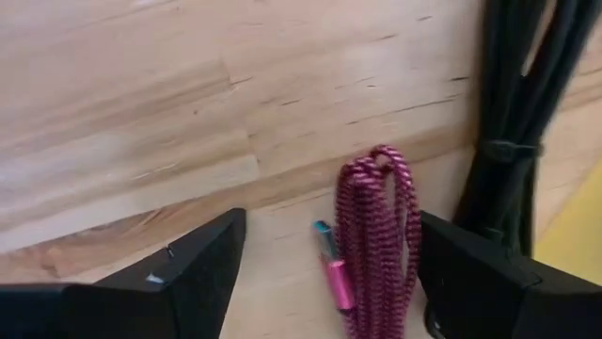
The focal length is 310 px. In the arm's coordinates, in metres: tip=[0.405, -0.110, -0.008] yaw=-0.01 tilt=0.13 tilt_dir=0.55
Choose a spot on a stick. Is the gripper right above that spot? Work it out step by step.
Stick: at (340, 283)
Going straight down, the gripper lands at: (330, 224)
Offset right in the image ≈ 0.002 m
Offset up in the image ≈ -0.022 m
Image right, in the arm's axes = (cos(yaw), sin(yaw)) = (cos(-0.01), sin(-0.01)) = (1.000, -0.010)
Image up, in the arm's axes = (-sin(yaw), cos(yaw)) = (0.010, 1.000)
Move = offset right · image right + offset up · image up = 0.002 · (1.000, -0.010) + (-0.022) · (0.010, 1.000) = (0.002, -0.022) m
Target = tip + move = (0.405, -0.110) + (0.002, -0.022) = (0.407, -0.132) m
Distance to move = √(0.002² + (-0.022)²) = 0.022 m
Lined up (within 0.02 m)? 0.022 ≥ 0.02, so no
